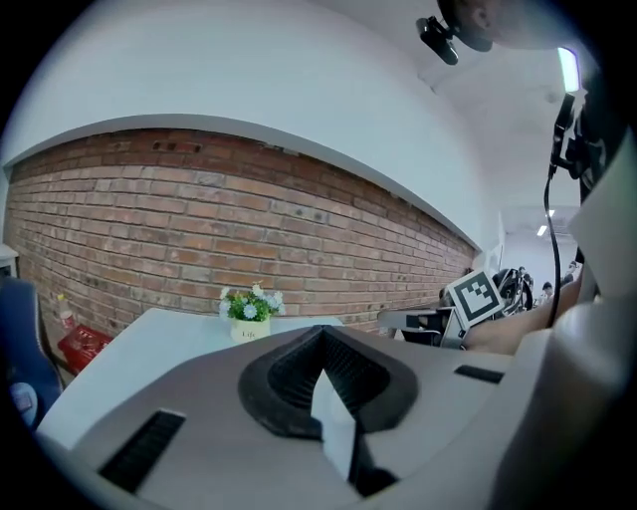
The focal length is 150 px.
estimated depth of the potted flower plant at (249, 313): 0.36m
